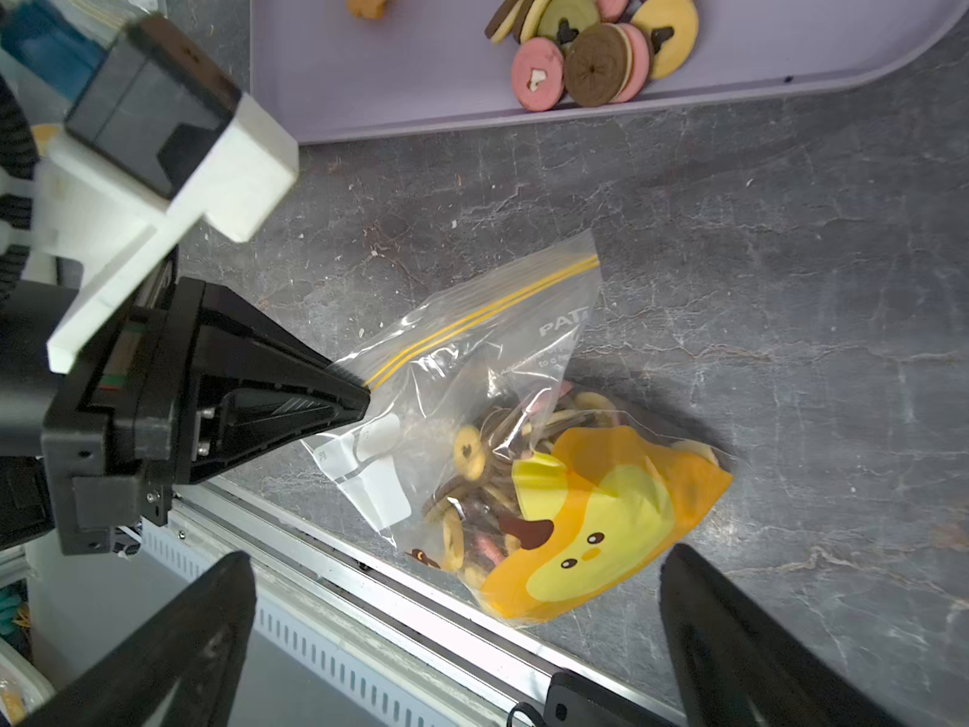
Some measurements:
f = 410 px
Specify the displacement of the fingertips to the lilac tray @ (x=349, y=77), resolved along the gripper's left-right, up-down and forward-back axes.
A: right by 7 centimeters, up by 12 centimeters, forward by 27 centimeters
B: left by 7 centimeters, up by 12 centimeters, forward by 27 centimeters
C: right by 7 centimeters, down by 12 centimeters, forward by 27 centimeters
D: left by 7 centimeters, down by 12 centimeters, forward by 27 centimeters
B
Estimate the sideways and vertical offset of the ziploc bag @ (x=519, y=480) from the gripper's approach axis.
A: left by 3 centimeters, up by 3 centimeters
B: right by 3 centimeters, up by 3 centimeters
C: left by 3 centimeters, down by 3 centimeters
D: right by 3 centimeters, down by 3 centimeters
D
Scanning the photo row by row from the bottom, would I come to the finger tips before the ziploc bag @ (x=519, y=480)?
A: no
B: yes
B
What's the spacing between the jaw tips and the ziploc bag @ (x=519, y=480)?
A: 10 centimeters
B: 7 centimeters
B
